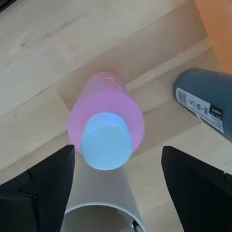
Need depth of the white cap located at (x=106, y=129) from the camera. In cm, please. 10.3 centimetres
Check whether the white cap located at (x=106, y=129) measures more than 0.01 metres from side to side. yes
